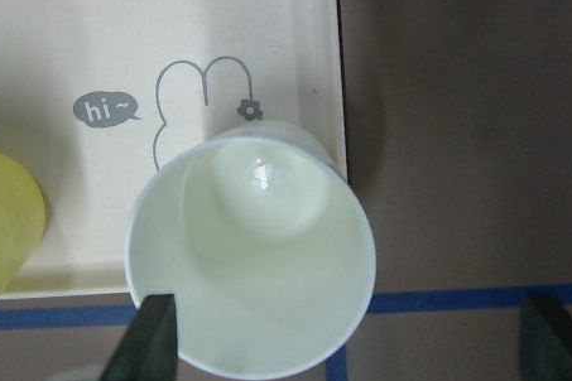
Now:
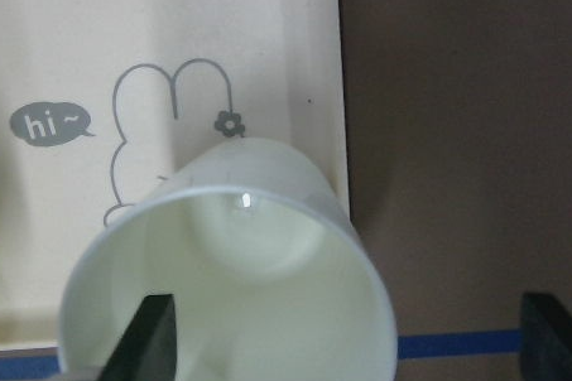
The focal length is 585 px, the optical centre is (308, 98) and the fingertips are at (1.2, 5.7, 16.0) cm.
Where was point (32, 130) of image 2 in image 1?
[90, 114]
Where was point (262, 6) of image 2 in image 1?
[276, 14]
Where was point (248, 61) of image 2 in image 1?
[265, 58]
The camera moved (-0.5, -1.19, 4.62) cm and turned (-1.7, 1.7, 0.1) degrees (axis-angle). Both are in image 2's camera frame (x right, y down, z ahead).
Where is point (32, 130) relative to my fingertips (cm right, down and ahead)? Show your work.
In image 1: (90, 114)
Lens distortion: small
With the camera's turn undone = (90, 114) rotated by (1.7, -1.7, -0.1) degrees = (70, 97)
Shift in x = 70 − 32 = 38 px
Pixels from centre = 70 − 308 = -238 px
Depth = (focal length × move right − pixels from centre × move ahead) ÷ shift = (585 × (-0.5) − (-238) × 4.62) ÷ 38 = (-292.5 − (-1099.56)) ÷ 38 = 807.06 ÷ 38 = 21.2 cm
Right of the camera = (x − centre x) × depth ÷ focal length = (32 − 308) × 21.2 ÷ 585 = -10.0 cm
Down from the camera = (y − centre y) × depth ÷ focal length = (130 − 98) × 21.2 ÷ 585 = 1.2 cm
Offset = (right, down, depth) − fingertips = (-10.0, 1.2, 21.2) − (1.2, 5.7, 16.0) = (-11.2, -4.5, 5.2) cm
Between the fingers? no
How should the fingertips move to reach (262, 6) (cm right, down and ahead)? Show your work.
In image 1: (276, 14)
Lens distortion: small, but there's too little parallax to triangulate reliably
Depth by eye ≈ 20.0 cm
Right of the camera = (x − centre x) × depth ÷ focal length = (262 − 308) × 20.0 ÷ 585 = -1.6 cm
Down from the camera = (y − centre y) × depth ÷ focal length = (6 − 98) × 20.0 ÷ 585 = -3.1 cm
Offset = (right, down, depth) − fingertips = (-1.6, -3.1, 20.0) − (1.2, 5.7, 16.0) = (-2.8, -8.8, 4.0) cm
Between the fingers? no
